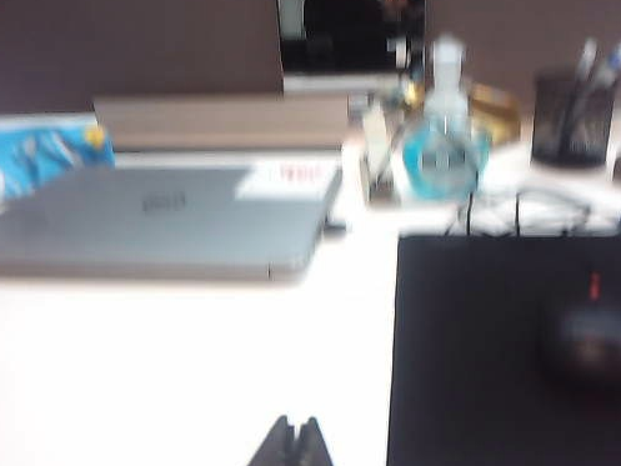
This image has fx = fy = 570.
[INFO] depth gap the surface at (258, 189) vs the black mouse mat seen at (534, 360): 23.5 centimetres
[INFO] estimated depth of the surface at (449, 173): 54.7 centimetres
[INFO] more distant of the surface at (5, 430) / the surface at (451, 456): The surface at (5, 430)
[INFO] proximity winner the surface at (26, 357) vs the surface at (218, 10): The surface at (26, 357)
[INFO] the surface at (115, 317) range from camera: 42.7 centimetres
